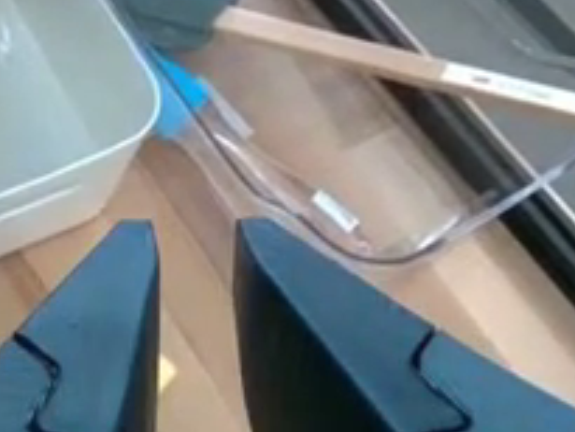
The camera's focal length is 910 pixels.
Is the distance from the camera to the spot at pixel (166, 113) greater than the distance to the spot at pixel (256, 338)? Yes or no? Yes.
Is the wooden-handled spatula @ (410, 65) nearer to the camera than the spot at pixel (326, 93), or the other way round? wooden-handled spatula @ (410, 65)
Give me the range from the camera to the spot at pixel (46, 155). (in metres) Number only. 0.437
